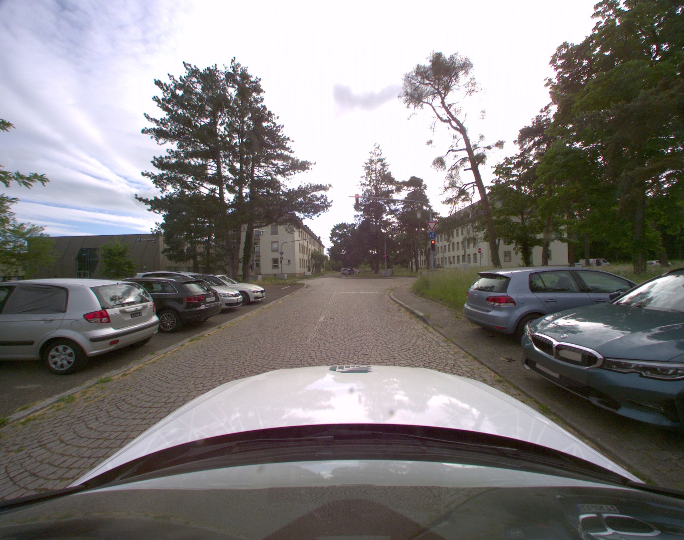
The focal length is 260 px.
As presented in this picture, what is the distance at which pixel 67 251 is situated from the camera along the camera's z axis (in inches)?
2107

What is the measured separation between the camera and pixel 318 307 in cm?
1042

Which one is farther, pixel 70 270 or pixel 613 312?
pixel 70 270

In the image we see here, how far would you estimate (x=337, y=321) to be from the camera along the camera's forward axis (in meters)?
7.41

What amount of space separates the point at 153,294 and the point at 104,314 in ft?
4.38

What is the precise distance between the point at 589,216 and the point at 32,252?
56.9m

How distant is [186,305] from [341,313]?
4.49 m

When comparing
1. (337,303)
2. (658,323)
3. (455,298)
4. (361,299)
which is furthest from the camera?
(361,299)

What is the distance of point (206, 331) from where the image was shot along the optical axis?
707 centimetres

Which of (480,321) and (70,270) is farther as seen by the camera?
(70,270)

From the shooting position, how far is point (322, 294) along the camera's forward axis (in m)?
16.1

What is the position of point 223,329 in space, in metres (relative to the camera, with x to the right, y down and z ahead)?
(-3.46, 1.71, 7.20)

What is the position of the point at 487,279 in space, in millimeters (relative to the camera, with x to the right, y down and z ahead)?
(3331, 266, 6052)

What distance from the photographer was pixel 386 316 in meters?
8.25

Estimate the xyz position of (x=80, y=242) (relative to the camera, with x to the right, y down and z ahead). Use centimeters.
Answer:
(-5557, -532, 5349)

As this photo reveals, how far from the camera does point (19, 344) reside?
405 centimetres

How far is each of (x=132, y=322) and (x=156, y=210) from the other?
1864 cm

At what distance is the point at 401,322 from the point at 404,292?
7.81m

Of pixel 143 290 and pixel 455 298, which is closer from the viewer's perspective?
pixel 143 290

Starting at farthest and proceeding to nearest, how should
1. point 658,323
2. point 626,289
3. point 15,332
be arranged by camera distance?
point 15,332, point 626,289, point 658,323

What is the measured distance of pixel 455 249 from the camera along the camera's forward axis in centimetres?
6933

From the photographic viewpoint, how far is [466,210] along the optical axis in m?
22.1

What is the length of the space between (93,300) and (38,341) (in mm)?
1129
